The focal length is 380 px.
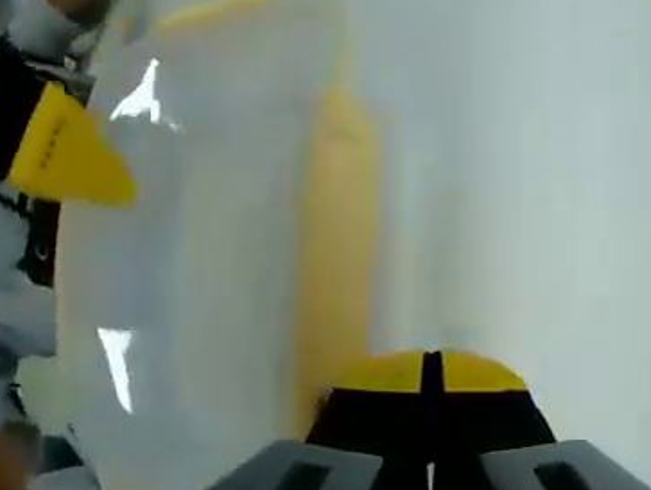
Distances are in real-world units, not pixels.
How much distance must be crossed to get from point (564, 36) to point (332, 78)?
4.78 inches

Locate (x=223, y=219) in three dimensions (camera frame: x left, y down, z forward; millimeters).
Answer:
(57, -12, 205)

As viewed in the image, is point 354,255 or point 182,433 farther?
point 182,433

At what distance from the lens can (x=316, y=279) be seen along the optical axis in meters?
0.177

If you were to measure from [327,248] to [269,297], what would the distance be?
4.0 cm

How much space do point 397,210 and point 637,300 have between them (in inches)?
4.46

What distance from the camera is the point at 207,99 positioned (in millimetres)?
223

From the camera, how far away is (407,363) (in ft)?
0.313

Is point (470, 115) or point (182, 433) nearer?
point (470, 115)

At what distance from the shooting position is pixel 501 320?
14.2 centimetres

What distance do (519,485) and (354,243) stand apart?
132 mm

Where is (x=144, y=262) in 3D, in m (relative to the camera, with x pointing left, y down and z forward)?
(0.123, 0.016, 0.234)

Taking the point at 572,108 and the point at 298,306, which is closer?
the point at 572,108

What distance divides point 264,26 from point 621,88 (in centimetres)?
21.0

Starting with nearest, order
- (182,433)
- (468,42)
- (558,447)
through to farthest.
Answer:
(558,447) < (468,42) < (182,433)

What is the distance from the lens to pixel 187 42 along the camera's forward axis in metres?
0.243

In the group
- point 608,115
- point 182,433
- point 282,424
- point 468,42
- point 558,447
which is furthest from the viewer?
point 182,433

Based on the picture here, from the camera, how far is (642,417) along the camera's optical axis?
0.110 m

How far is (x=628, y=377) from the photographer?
0.115 m

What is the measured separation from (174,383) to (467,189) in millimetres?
205

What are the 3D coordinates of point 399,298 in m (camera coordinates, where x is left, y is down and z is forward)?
(-0.031, 0.023, 0.161)

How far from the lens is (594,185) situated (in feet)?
0.417

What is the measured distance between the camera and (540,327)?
13.4 cm
